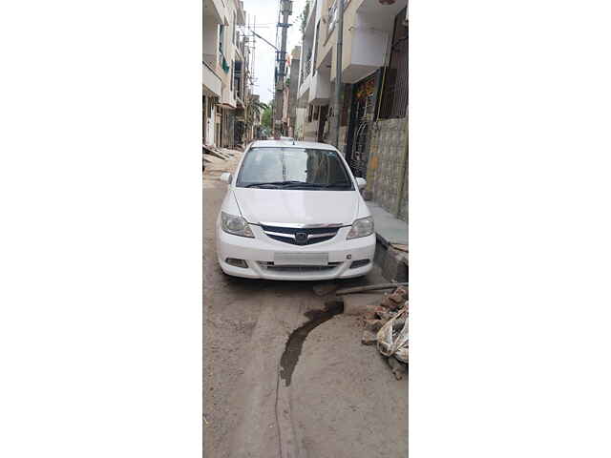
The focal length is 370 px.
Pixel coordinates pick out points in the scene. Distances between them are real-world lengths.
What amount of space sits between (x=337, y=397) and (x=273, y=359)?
0.61 meters

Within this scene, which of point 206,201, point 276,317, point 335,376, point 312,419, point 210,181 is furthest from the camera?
point 210,181

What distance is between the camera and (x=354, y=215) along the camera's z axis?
12.2ft

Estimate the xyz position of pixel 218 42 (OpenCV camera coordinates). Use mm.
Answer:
(-3772, -8059, 16141)

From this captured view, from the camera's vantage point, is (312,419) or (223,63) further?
(223,63)

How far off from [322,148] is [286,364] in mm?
3017

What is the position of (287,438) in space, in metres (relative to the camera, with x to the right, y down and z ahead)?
(-0.09, 1.09, 1.94)

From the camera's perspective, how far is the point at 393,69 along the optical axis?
8344mm

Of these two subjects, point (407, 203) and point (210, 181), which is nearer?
point (407, 203)

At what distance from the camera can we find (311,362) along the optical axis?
8.77 feet

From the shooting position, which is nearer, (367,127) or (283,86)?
(367,127)

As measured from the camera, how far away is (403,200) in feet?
20.2

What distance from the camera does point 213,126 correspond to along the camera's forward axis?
2370 centimetres

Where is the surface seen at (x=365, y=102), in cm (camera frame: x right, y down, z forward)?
(173, -367, 1084)

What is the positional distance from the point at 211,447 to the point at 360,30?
345 inches

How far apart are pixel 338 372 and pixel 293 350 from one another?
0.46 metres

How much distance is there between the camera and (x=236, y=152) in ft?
93.0

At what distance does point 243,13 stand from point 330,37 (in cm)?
1927

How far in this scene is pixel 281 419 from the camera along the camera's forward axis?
2.07 m

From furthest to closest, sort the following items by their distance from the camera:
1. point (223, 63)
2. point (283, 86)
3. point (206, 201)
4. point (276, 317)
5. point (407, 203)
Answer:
point (283, 86), point (223, 63), point (206, 201), point (407, 203), point (276, 317)

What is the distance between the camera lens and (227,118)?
3347 cm

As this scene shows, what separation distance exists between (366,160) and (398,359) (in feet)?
25.4

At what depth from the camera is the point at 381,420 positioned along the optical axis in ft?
6.88
